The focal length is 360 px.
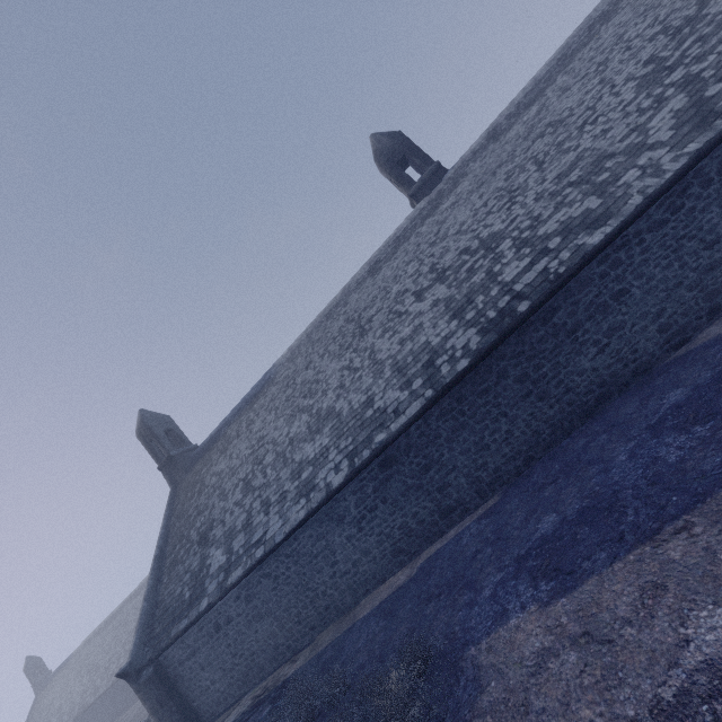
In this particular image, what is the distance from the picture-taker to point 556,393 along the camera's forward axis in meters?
8.77

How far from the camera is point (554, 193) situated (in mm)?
10195

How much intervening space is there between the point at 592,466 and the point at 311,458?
26.0 ft

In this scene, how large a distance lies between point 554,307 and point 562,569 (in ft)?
19.0

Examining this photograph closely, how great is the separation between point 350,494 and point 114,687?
4514 centimetres

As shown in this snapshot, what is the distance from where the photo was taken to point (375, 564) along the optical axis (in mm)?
10320

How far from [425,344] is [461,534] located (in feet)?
16.8

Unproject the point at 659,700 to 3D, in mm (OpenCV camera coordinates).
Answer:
(2546, 2892, 3080)

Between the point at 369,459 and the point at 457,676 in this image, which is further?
the point at 369,459

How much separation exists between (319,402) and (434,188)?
10327 millimetres

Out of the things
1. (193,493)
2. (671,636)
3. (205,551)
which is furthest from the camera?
(193,493)

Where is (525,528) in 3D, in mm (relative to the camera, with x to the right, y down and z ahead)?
(3142, 3207, 6910)

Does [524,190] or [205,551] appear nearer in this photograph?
[524,190]

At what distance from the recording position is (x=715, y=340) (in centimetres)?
718

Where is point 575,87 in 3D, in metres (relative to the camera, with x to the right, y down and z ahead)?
(7.28, -9.27, 12.23)

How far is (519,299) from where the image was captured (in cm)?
905

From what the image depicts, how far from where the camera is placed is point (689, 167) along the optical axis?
302 inches

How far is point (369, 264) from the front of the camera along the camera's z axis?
1641cm

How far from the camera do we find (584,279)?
8.49 metres

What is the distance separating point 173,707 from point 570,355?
1688 centimetres

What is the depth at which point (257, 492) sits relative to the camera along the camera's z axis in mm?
13164

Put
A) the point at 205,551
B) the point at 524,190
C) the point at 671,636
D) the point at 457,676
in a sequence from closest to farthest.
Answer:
the point at 671,636 → the point at 457,676 → the point at 524,190 → the point at 205,551

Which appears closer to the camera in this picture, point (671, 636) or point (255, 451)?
point (671, 636)
